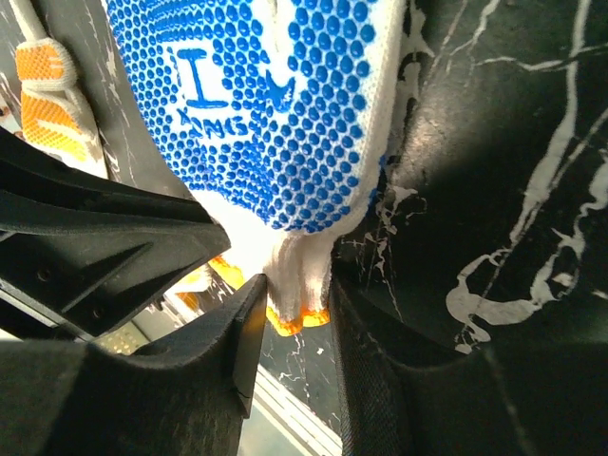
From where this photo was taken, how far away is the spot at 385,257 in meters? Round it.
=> 0.12 m
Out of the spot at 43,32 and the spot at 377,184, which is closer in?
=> The spot at 377,184
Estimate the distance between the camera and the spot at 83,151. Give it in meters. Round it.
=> 0.29 m
